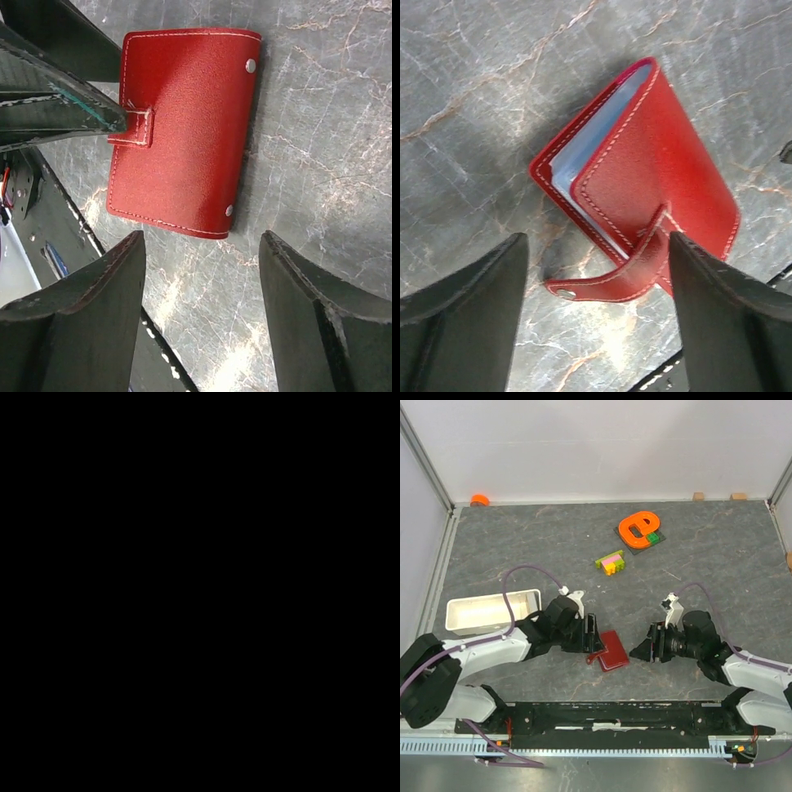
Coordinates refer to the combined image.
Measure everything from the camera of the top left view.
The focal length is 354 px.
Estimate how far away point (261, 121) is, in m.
0.18
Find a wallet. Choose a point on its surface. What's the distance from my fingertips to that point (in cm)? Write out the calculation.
Where the fingertips would meet: pixel (201, 236), depth ≈ 15.0 cm
Wallet: pixel (185, 130), depth ≈ 18.2 cm
Forward = object depth − fingertip depth = 18.2 − 15.0 = 3.2 cm
Right of the fingertips ≈ -0.9 cm
Down from the fingertips ≈ -5.1 cm
Distance = √(forward² + right² + down²) = √(3.2² + (-0.9)² + (-5.1)²) = 6.1 cm
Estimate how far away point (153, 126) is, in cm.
19.0
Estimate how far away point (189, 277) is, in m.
0.22
